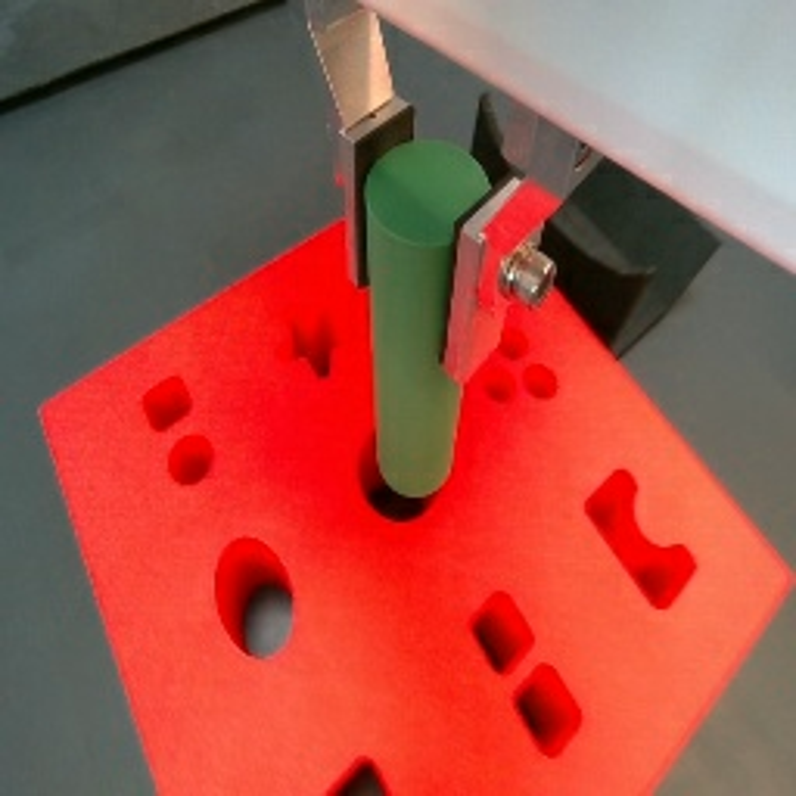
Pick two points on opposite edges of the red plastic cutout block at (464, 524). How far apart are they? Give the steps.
Actual size ≈ 22.8 cm
Edges: (137, 724), (654, 408)
Apparent size = √((654 − 137)² + (724 − 408)²) = 606 px
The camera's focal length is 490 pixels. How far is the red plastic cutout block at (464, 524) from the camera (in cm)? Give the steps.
Distance = focal length × actual size ÷ apparent size = 490 × 22.8 ÷ 606 = 18.4 cm
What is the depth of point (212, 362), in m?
0.22
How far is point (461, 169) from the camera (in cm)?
12.7
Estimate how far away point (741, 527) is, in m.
0.20
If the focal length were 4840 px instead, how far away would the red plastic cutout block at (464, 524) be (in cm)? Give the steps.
Distance = focal length × actual size ÷ apparent size = 4840 × 22.8 ÷ 606 = 182.1 cm
